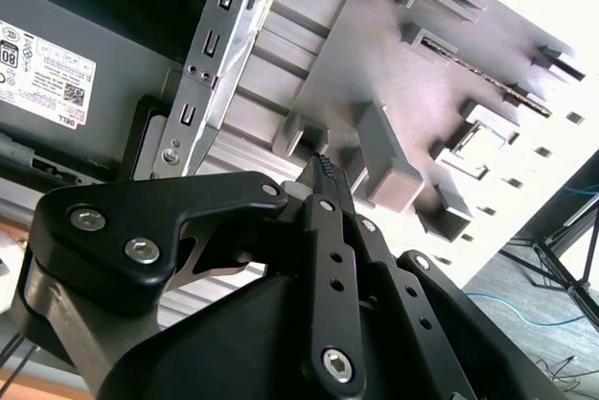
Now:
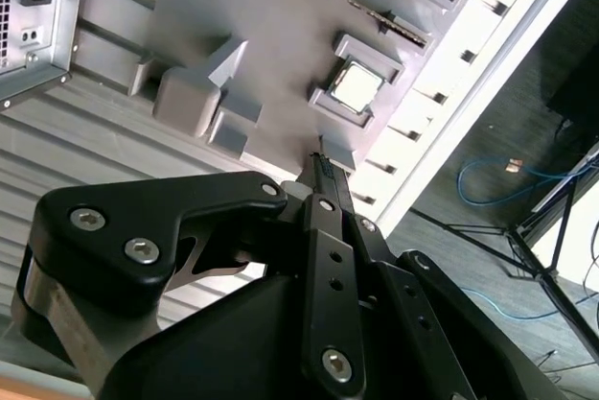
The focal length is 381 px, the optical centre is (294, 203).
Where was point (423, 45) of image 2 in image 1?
[548, 116]
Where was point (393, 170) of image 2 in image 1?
[493, 212]
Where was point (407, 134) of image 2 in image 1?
[511, 182]
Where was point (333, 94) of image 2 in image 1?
[458, 153]
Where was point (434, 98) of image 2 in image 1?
[540, 153]
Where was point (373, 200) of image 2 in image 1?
[471, 238]
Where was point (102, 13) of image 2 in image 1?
[257, 82]
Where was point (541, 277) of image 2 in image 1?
[573, 289]
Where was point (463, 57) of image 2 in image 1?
[570, 117]
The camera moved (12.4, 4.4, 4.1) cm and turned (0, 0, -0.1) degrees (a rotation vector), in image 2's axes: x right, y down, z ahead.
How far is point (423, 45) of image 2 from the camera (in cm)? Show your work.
Match in image 1: (548, 116)
Lens distortion: small
With the camera's turn undone = (548, 116) rotated by (0, 0, 0.1) degrees = (548, 116)
Disparity in x = 548 - 423 = 125 px
Pixels from centre = 548 - 294 = 254 px
Depth = (focal length × move right - pixels from centre × move ahead) / disparity = (381 × 12.4 - 254 × 4.1) / 125 = (4724.4 - 1041.4) / 125 = 3683 / 125 = 29.5 cm
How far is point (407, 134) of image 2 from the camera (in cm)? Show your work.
Match in image 1: (511, 182)
Lens distortion: small
With the camera's turn undone = (511, 182) rotated by (0, 0, 0.1) degrees = (511, 182)
Disparity in x = 511 - 407 = 104 px
Pixels from centre = 511 - 294 = 217 px
Depth = (focal length × move right - pixels from centre × move ahead) / disparity = (381 × 12.4 - 217 × 4.1) / 104 = (4724.4 - 889.7) / 104 = 3834.7 / 104 = 36.9 cm
